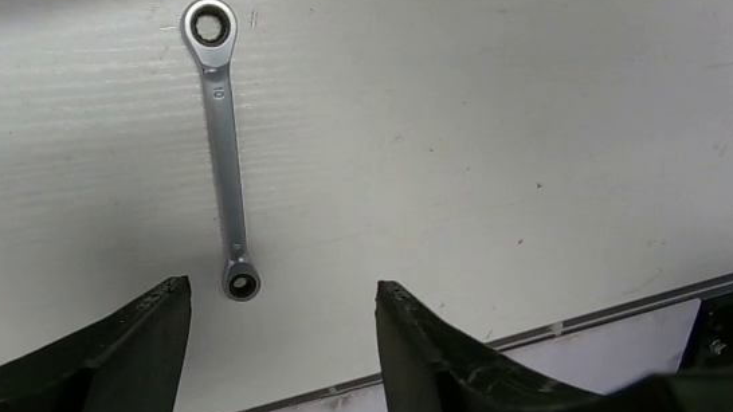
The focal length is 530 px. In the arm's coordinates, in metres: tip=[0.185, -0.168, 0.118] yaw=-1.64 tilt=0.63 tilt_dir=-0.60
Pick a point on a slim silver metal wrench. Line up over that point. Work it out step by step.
Slim silver metal wrench: at (226, 146)
Spot straight below the gripper: (210, 194)
Gap right in the image ≈ 0.009 m
Gap up in the image ≈ 0.022 m
Image right, in the arm's axes = (cos(yaw), sin(yaw)) = (cos(-1.64), sin(-1.64)) = (-0.069, -0.998)
Image up, in the arm's axes = (-sin(yaw), cos(yaw)) = (0.998, -0.069)
Move = gap right * image right + gap up * image up = 0.009 * (-0.069, -0.998) + 0.022 * (0.998, -0.069) = (0.021, -0.010) m
Goal = tip + move = (0.185, -0.168) + (0.021, -0.010) = (0.206, -0.178) m
Length of the move = sqrt(0.021^2 + (-0.010)^2) = 0.023 m
Lined up to begin with (within 0.02 m)? 0.023 >= 0.02, so no
